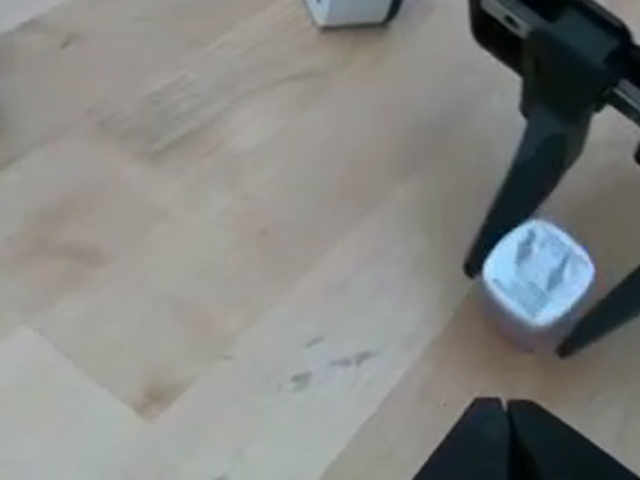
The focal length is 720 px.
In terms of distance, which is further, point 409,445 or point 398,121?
point 398,121

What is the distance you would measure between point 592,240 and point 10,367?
0.666 feet

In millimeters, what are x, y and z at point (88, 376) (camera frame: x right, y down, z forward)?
(-64, 39, 214)

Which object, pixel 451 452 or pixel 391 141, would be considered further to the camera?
pixel 391 141

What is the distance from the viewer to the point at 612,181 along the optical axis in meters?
0.29

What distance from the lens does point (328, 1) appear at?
11.75 inches

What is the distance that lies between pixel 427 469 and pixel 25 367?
0.16 meters

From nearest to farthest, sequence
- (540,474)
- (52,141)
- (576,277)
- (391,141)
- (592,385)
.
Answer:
(540,474) < (576,277) < (592,385) < (52,141) < (391,141)

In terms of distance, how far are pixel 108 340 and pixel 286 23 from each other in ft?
0.51

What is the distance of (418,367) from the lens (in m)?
0.23

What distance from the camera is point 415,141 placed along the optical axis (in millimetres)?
285

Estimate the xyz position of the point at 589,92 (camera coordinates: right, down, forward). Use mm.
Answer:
(84, -46, 218)

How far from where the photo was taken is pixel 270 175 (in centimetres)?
26.5

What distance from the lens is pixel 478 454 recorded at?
81mm

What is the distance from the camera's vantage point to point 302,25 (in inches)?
12.24

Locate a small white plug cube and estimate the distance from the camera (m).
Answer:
(538, 286), 0.214 m

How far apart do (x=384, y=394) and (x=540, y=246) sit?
67 mm

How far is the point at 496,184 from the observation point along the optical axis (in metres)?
0.28
